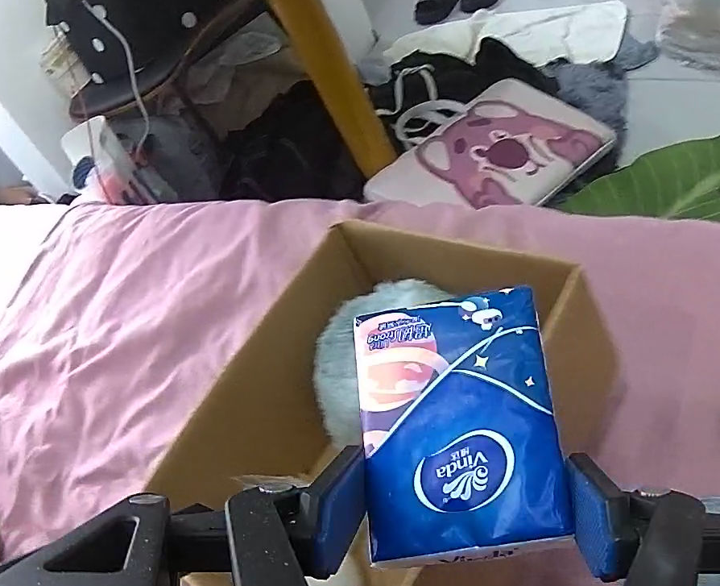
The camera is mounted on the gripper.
Operator: The surface at <624, 65> further away than the surface at <180, 348>? (Y/N)
Robot: Y
Operator: What is the distance between the camera and the surface at <703, 351>?
Robot: Along the camera's viewing axis, the surface at <703, 351> is 280 millimetres out.
Operator: what is distance of the surface at <617, 189> to the camera
Robot: The surface at <617, 189> lies at roughly 955 millimetres from the camera.
Operator: How much distance lies between the surface at <107, 209> and the surface at <703, 351>, point to point?
Robot: The 3D distance between the surface at <107, 209> and the surface at <703, 351> comes to 662 millimetres.
Operator: What's the distance to the surface at <497, 172> from the camera position?
Robot: Measured from the camera, the surface at <497, 172> is 964 millimetres away.
Operator: How far is the surface at <617, 189> to the surface at <624, 65>?
Robot: The surface at <624, 65> lies at a distance from the surface at <617, 189> of about 412 millimetres.
Operator: Depth to the surface at <107, 209>, please.
Robot: The surface at <107, 209> is at a depth of 695 millimetres.
Operator: Find the distance between the surface at <468, 526> and the camera.
Robot: The picture puts the surface at <468, 526> at a depth of 117 millimetres.
